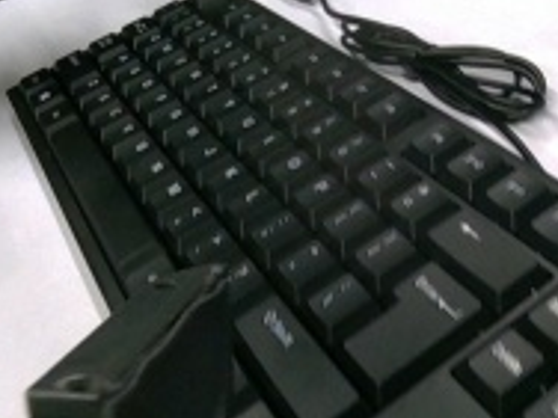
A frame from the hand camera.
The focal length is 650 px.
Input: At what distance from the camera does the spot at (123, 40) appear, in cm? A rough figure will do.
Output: 36 centimeters
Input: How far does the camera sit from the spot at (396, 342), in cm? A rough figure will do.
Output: 16 centimeters
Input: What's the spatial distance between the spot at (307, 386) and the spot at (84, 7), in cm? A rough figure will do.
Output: 38 centimeters
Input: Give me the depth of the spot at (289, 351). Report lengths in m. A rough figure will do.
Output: 0.17 meters
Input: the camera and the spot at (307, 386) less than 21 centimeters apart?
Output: yes
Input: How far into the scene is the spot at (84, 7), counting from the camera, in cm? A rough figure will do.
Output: 47 centimeters
